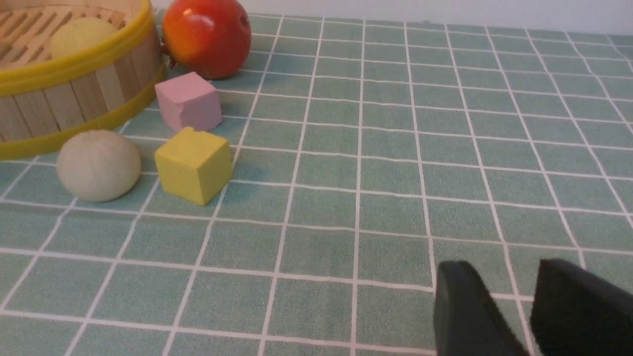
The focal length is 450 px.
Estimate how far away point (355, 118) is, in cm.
39.3
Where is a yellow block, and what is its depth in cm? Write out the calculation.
Position in the image: (192, 158)
Endpoints: (157, 150), (230, 179)
Span in pixels = √((230 - 157)² + (179 - 150)²) = 79 px
Real span ≈ 5.3 cm
Distance = focal length × real span / span in pixels = 450 × 5.3 / 79 = 30.2 cm
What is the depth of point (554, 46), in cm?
50.9
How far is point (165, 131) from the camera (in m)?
0.37
